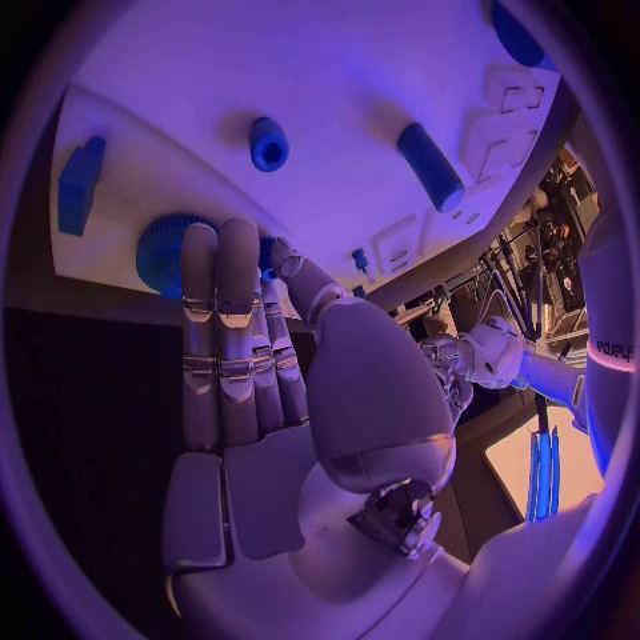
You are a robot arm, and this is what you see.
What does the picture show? A robotic hand reaches toward a pale surface holding several blue parts, with another robot hand and a cluttered area in the background.
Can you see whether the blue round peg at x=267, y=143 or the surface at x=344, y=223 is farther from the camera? The surface at x=344, y=223.
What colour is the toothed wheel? Blue
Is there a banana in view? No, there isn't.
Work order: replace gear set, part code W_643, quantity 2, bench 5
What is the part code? The part code is W_643.
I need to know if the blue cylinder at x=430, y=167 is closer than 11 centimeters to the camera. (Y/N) Y.
